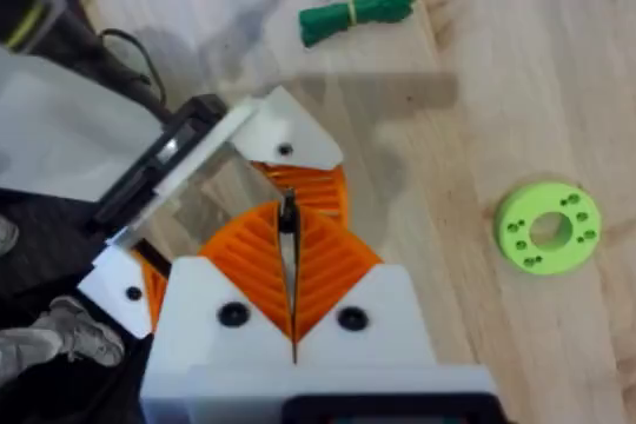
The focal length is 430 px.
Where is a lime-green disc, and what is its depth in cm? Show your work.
Location: (547, 258)
Edge pixels: (495, 228), (600, 228)
Apparent size = 600 − 495 = 105 px
True size ≈ 9.2 cm
Depth = focal length × true size / apparent size = 430 × 9.2 / 105 = 37.7 cm
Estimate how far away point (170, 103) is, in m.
0.412
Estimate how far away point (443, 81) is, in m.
0.389
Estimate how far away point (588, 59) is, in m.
0.375
